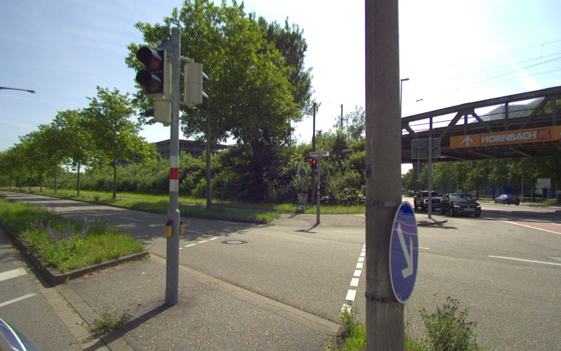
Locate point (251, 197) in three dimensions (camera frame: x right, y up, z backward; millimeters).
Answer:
(-3019, -2192, -33805)

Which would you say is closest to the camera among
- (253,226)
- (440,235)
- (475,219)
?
(440,235)

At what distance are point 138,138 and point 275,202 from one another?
16.8m

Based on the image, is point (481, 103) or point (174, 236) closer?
point (174, 236)

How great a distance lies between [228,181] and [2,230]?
2924 cm

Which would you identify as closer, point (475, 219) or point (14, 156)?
point (475, 219)

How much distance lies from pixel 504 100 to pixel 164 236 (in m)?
27.2

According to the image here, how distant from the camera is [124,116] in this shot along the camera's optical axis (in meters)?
35.1

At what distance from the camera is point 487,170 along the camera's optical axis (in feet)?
254

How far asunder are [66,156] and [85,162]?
687 centimetres

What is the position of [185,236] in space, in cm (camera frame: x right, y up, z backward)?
(-317, -197, -1087)

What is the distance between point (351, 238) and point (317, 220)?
21.3 feet

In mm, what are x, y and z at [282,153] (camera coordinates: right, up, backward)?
(211, 2133, -33279)

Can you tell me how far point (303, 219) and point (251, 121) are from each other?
594 centimetres

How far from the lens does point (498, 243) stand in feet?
35.1

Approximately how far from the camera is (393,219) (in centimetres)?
1804

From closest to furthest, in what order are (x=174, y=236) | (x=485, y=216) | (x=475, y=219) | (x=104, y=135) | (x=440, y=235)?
(x=174, y=236), (x=440, y=235), (x=475, y=219), (x=485, y=216), (x=104, y=135)

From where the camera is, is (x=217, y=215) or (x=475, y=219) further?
(x=475, y=219)

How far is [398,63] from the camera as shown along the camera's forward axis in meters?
1.90

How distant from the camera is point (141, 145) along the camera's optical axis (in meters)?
33.7

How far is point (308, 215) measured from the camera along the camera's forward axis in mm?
20704

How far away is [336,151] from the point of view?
3347 centimetres

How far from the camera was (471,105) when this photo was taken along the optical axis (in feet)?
89.9
